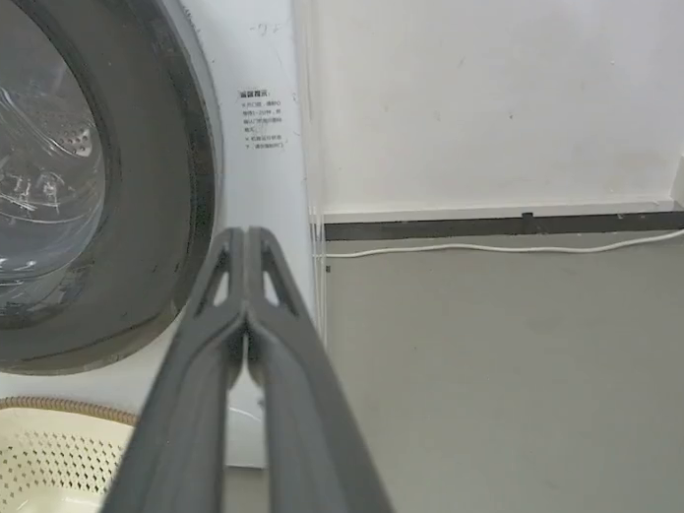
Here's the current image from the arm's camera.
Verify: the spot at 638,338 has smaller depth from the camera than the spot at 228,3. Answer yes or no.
no

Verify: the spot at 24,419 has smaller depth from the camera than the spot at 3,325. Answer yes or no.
no

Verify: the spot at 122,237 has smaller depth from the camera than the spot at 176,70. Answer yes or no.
no

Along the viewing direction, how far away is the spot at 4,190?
Roughly 42.3 cm.

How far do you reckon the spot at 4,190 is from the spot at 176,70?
Just about 28.0 cm.

